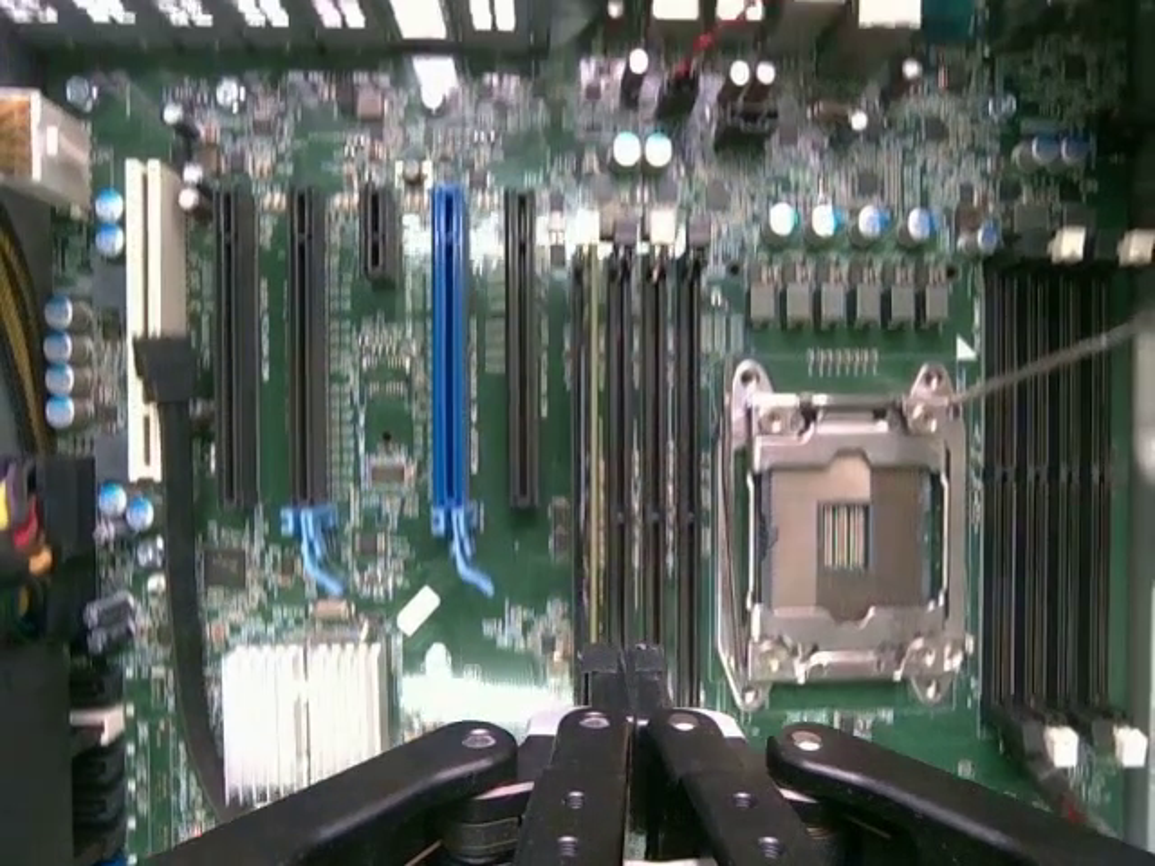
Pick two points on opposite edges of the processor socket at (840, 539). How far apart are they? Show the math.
Physical size ≈ 8.4 cm
Edges: (836, 395), (845, 680)
Size in pixels = √((845 - 836)² + (680 - 395)²) = 285 px
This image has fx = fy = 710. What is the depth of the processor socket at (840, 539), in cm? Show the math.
Distance from the camera = focal length × physical size / size in pixels = 710 × 8.4 / 285 = 20.9 cm
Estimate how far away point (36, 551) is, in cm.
16.0
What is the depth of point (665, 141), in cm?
20.1
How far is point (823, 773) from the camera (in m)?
0.094
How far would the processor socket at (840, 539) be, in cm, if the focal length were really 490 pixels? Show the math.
Distance from the camera = focal length × physical size / size in pixels = 490 × 8.4 / 285 = 14.4 cm
